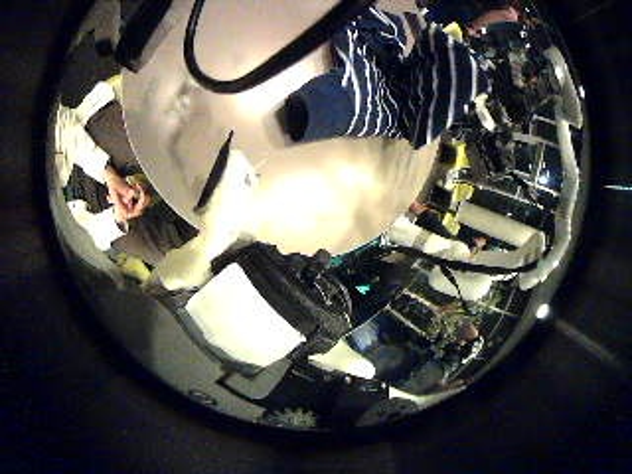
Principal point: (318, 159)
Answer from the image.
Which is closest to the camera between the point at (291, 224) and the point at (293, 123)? the point at (293, 123)
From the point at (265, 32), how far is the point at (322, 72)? approx. 10.3 cm
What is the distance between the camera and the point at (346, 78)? approx. 17.6 cm
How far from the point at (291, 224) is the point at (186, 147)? approx. 18.9 cm
